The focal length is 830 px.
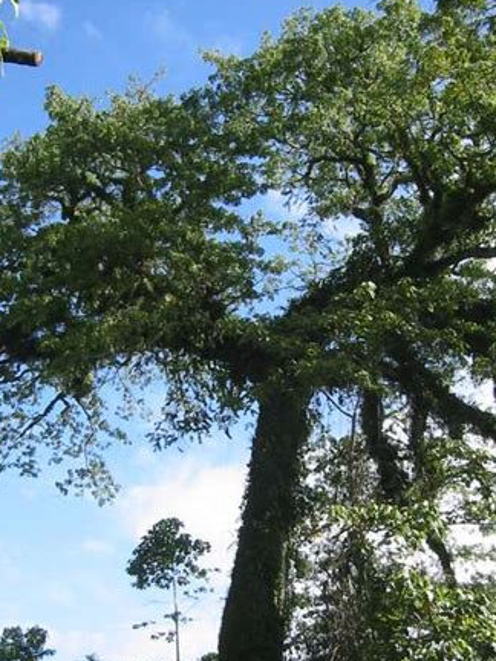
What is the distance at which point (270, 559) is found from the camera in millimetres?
10564

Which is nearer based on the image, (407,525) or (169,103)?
(407,525)

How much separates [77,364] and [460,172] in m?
6.37

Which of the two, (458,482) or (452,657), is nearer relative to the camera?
(452,657)

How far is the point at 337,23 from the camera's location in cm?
1315

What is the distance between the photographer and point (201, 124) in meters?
13.2

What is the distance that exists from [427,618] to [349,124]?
27.8 feet

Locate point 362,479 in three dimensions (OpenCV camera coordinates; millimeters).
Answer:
(1183, 1547, 8487)

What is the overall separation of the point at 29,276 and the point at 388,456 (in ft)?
19.1

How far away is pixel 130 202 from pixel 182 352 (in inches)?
99.8

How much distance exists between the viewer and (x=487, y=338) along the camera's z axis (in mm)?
12392

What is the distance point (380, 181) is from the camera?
14.2 m

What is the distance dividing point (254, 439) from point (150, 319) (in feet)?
7.69

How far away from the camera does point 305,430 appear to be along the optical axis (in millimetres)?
11953

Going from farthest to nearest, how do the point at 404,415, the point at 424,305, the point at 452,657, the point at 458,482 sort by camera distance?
the point at 404,415 → the point at 424,305 → the point at 458,482 → the point at 452,657

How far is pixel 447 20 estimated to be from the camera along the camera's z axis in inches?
271

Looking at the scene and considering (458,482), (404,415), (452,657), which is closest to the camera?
(452,657)

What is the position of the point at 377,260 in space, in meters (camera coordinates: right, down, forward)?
(2.06, -1.11, 13.29)

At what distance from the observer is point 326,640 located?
7.96 meters

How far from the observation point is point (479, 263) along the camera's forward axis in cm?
1376

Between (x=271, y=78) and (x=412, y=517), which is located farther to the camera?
(x=271, y=78)

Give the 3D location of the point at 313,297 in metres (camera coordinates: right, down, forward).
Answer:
(1.04, -0.52, 13.27)

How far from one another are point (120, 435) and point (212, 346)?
329cm
